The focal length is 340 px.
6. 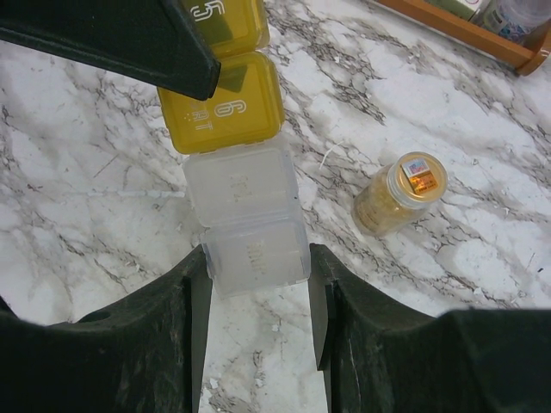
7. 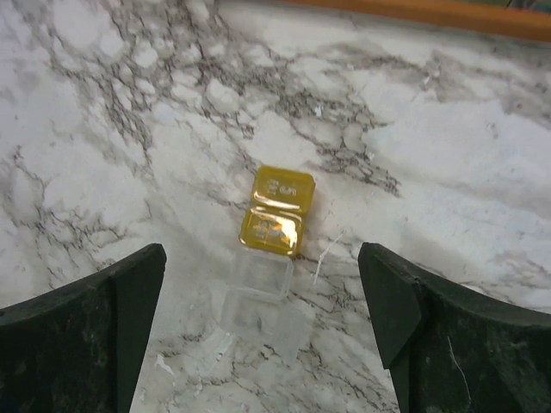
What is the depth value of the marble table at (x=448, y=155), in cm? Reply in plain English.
Relative to the camera, the marble table at (x=448, y=155) sits at a depth of 24.4cm.
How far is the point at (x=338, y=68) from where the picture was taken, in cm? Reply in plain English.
Judging by eye, the point at (x=338, y=68) is 27.5cm from the camera.
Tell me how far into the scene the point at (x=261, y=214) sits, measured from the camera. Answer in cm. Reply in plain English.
The z-distance from the camera to the point at (x=261, y=214) is 23.1cm.
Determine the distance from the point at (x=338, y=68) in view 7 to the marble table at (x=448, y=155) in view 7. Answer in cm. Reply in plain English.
Straight-line distance, the point at (x=338, y=68) in view 7 to the marble table at (x=448, y=155) in view 7: 11.0cm.
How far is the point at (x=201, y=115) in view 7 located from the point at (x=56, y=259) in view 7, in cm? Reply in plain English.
The direct distance between the point at (x=201, y=115) in view 7 and the point at (x=56, y=259) in view 7 works out to 16.9cm.
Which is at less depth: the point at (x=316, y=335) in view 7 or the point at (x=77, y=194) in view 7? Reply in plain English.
Out of the point at (x=316, y=335) in view 7 and the point at (x=77, y=194) in view 7, closest to the camera is the point at (x=316, y=335) in view 7.
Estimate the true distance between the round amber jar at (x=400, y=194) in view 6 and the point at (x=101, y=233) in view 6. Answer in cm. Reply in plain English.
Straight-line distance, the round amber jar at (x=400, y=194) in view 6 to the point at (x=101, y=233) in view 6: 25.9cm.
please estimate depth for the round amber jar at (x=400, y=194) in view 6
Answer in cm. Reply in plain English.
The estimated depth of the round amber jar at (x=400, y=194) in view 6 from the camera is 23.9cm.
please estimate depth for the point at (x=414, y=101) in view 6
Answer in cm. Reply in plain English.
The camera is separated from the point at (x=414, y=101) in view 6 by 36.6cm.
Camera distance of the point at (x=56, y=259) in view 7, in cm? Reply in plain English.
The point at (x=56, y=259) in view 7 is at a depth of 27.7cm.
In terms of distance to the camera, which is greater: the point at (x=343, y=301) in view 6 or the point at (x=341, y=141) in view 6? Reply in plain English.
Depth comparison of the point at (x=343, y=301) in view 6 and the point at (x=341, y=141) in view 6: the farther is the point at (x=341, y=141) in view 6.
